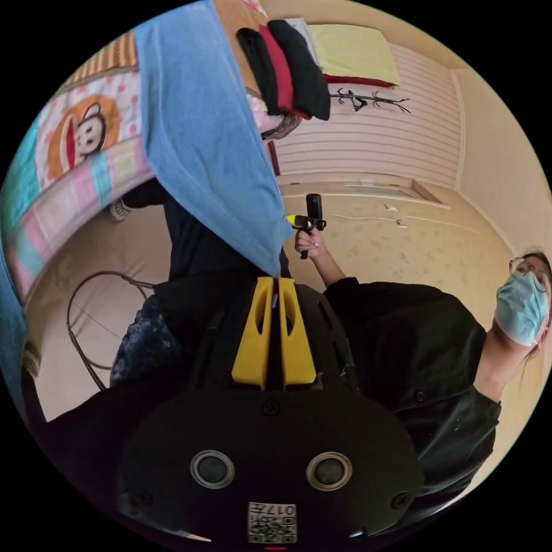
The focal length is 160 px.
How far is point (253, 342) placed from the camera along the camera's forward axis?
7.5 cm

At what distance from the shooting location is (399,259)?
896 millimetres

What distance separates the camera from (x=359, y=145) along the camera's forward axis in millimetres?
1656

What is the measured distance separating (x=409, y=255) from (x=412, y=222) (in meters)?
0.48

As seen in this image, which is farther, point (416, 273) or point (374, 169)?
point (374, 169)

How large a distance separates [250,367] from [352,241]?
120.3 centimetres

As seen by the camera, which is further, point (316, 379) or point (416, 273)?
point (416, 273)

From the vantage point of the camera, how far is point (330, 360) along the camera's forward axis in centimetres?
6.7

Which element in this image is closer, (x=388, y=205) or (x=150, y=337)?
(x=150, y=337)

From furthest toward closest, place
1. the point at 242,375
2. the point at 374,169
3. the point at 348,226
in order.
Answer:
1. the point at 374,169
2. the point at 348,226
3. the point at 242,375

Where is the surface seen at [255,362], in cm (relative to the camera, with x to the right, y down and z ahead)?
(-1.0, 3.6, 6.7)

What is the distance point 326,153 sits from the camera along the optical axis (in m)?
1.94

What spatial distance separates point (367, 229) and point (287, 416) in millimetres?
1374

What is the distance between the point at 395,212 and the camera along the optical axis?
3.978ft

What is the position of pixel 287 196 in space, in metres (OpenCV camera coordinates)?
(0.120, -1.052, 1.862)

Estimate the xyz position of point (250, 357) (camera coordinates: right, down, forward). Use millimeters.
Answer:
(-12, 35, 69)

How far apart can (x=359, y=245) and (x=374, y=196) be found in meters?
0.96

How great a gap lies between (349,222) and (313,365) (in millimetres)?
1413

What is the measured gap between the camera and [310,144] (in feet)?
6.19

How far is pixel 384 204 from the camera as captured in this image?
1.34 metres

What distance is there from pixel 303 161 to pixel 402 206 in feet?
5.54

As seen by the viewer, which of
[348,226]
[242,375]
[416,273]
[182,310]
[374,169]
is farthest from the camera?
[374,169]

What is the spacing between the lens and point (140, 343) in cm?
24.9
